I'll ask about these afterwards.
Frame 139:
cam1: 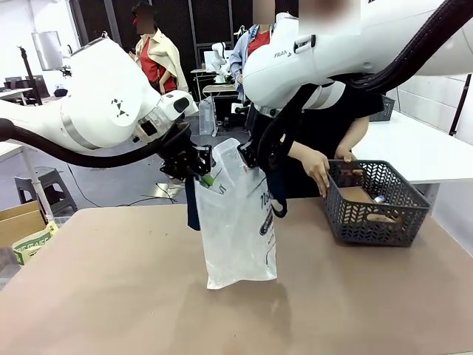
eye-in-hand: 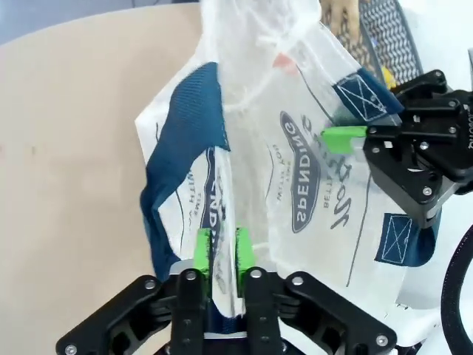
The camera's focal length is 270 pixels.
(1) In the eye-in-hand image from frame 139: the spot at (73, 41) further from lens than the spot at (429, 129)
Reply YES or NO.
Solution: YES
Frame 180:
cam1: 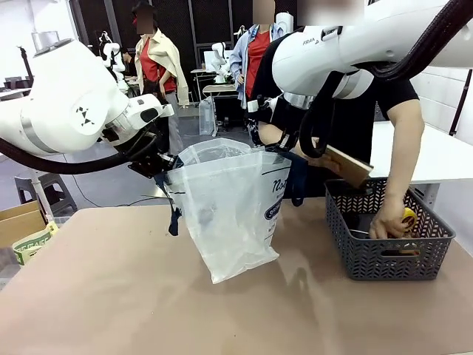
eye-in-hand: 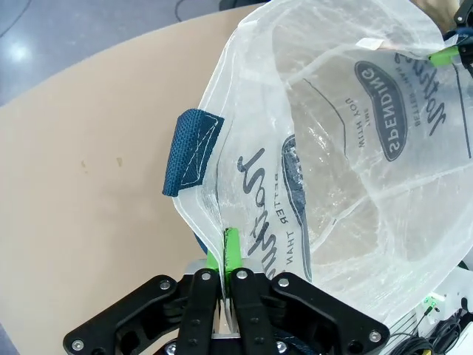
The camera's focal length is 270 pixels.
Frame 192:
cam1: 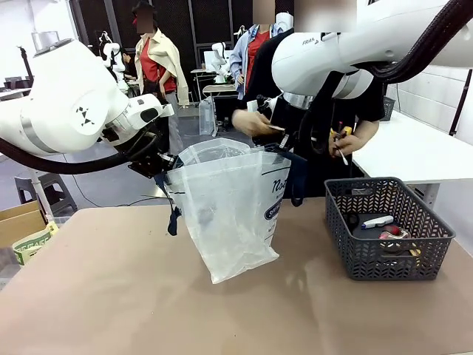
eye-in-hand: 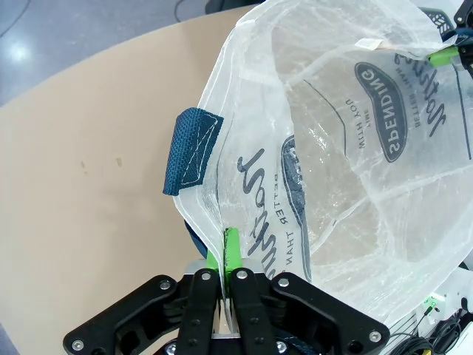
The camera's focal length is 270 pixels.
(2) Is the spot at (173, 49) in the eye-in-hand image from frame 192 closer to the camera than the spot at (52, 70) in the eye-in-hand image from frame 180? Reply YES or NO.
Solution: YES
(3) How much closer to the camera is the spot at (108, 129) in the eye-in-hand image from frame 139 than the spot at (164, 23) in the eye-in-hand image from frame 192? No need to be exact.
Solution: 95 centimetres
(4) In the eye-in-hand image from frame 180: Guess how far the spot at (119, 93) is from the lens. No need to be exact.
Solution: 37 centimetres
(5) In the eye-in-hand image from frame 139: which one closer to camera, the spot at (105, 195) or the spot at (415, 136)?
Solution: The spot at (415, 136)
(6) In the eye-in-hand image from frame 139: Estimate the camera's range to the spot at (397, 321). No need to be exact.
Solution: 55 centimetres
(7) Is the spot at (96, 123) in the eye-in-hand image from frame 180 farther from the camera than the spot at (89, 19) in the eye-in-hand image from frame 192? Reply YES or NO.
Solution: NO
